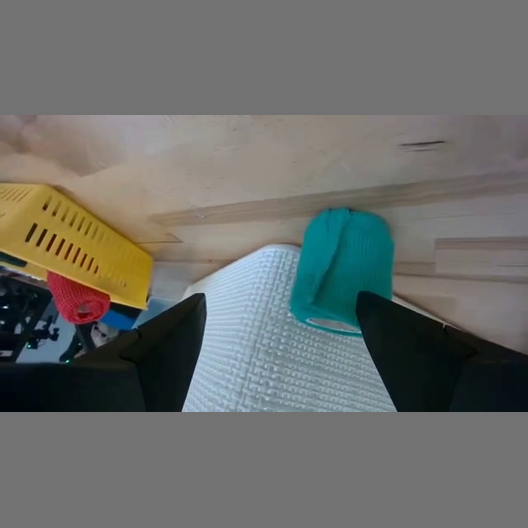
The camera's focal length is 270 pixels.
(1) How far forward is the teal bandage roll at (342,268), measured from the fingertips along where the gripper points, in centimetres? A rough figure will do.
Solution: 2
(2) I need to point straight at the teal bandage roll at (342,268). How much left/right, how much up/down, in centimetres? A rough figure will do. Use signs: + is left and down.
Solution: [-3, -1]
